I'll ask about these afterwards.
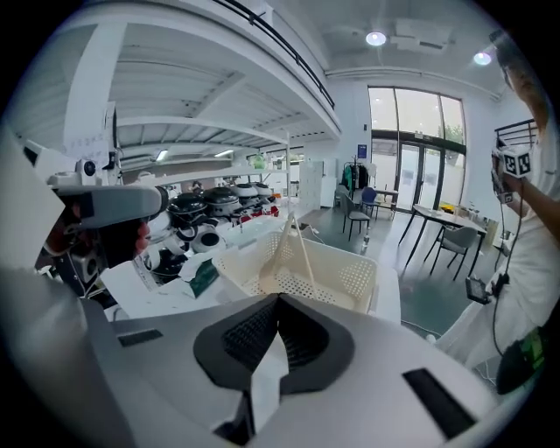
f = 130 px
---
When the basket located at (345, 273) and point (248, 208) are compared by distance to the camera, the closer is the basket located at (345, 273).
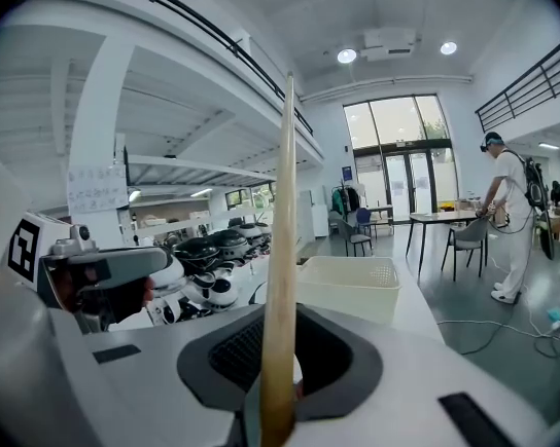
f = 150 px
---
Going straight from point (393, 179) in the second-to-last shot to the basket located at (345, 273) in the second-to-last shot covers 17.0 ft.
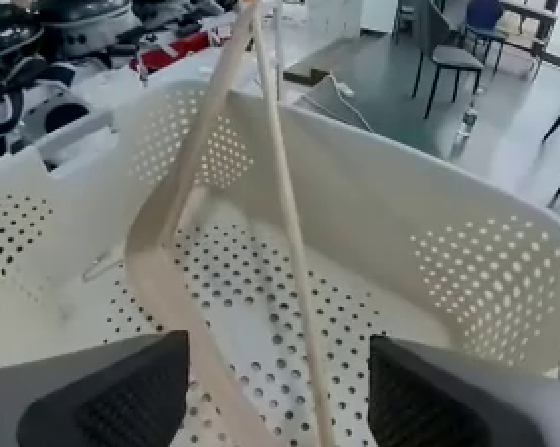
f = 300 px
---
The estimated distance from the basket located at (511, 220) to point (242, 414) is 0.8 ft.
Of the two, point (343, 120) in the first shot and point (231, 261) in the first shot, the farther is point (343, 120) in the first shot.
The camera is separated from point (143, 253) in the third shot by 1.0 ft.
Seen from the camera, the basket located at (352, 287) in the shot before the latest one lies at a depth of 1.3 ft.
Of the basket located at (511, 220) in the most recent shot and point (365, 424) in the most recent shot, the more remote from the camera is point (365, 424) in the most recent shot.
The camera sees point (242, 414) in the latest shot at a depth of 0.7 ft.
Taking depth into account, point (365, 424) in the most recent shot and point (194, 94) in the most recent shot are 1.1 ft apart.
